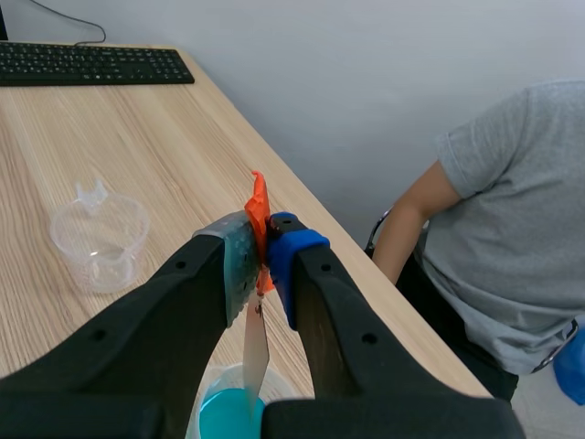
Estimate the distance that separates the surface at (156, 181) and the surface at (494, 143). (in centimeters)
Approximately 61.8 centimeters

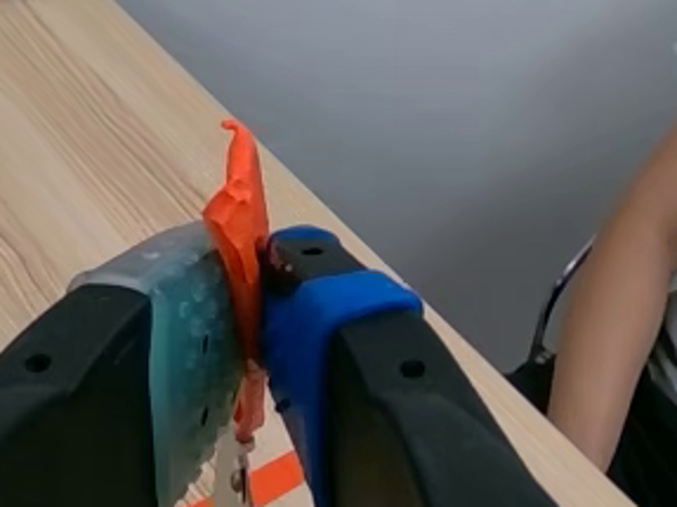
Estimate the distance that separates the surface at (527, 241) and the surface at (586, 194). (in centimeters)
Approximately 9.6 centimeters

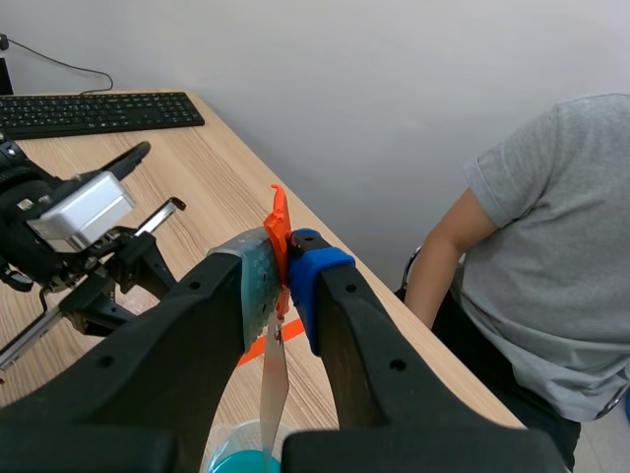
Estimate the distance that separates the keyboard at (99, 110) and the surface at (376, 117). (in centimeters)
Approximately 58.1 centimeters

